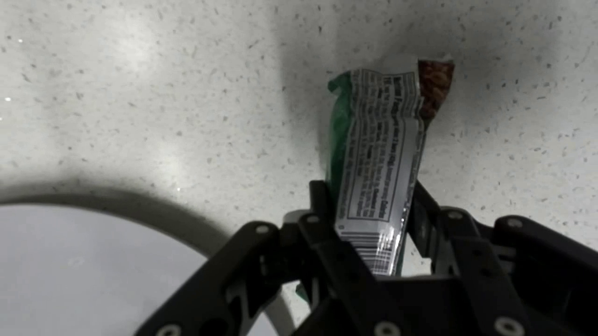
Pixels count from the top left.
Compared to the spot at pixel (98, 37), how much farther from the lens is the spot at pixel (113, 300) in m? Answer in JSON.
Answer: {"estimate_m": 0.035}
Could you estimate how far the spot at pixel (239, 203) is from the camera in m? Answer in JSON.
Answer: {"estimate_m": 0.195}
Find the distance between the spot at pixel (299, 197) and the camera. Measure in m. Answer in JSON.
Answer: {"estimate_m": 0.197}
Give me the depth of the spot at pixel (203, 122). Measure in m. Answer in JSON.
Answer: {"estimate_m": 0.180}
